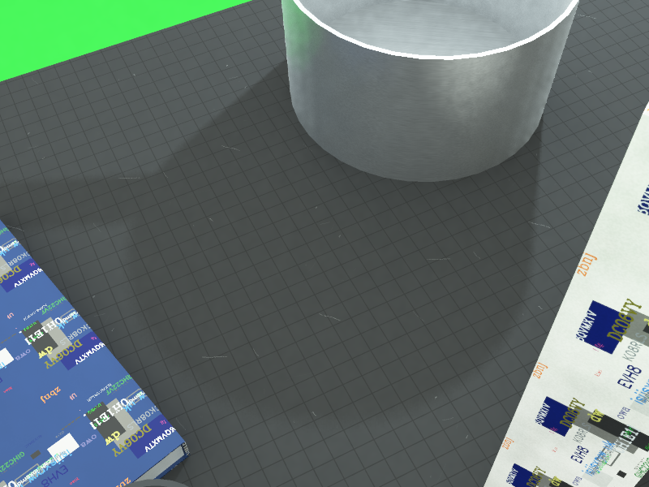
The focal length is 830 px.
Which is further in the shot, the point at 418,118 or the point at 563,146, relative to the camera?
the point at 563,146

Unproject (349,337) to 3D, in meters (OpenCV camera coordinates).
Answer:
(0.015, 0.057, 0.511)

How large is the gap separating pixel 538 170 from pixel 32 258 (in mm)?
345

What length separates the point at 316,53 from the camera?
52.8 centimetres

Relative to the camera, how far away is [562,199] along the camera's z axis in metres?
0.572

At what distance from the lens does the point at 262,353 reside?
0.505 metres

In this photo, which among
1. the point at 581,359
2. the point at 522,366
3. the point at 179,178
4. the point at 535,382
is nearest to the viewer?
the point at 581,359

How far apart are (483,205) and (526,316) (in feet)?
0.292

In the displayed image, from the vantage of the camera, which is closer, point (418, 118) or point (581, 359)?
point (581, 359)

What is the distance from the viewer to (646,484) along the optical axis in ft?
1.496

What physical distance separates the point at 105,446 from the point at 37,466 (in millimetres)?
36

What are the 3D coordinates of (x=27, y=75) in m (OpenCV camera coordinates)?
(-0.230, -0.131, 0.648)

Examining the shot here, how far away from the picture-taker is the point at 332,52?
1.686 feet

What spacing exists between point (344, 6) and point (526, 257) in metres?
0.265

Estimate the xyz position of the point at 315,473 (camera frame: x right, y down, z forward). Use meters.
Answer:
(-0.005, 0.127, 0.461)

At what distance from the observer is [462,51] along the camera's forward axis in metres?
0.653

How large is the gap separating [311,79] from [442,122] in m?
0.093

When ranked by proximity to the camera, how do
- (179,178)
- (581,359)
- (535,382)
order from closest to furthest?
(581,359), (535,382), (179,178)

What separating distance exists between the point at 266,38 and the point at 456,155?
20.3 cm

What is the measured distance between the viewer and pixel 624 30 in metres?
0.671

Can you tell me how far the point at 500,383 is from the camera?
49.2 cm

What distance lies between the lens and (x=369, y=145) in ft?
1.847
